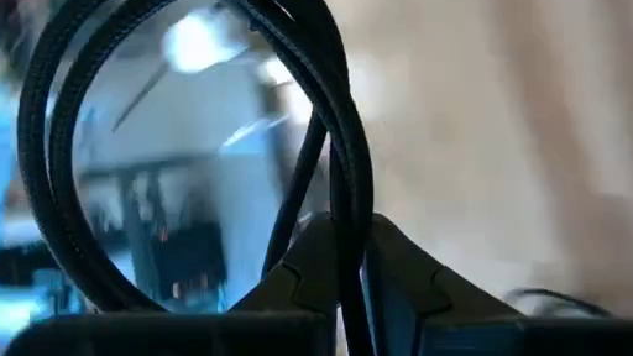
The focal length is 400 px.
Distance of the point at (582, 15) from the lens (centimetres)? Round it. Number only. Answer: 26
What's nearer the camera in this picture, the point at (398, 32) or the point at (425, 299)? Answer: point at (425, 299)
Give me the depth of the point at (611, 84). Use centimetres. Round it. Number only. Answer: 26
